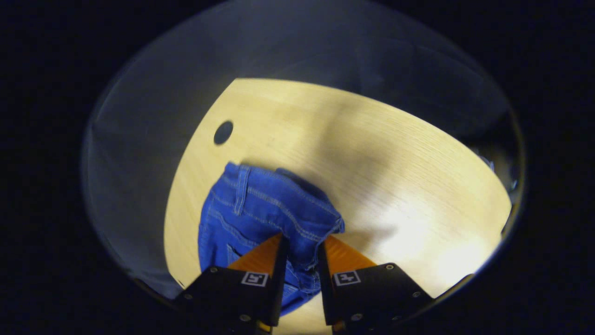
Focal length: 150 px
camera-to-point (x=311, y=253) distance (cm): 10.9
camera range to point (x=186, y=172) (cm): 29.6
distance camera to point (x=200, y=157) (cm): 27.9
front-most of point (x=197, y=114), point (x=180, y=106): point (x=180, y=106)
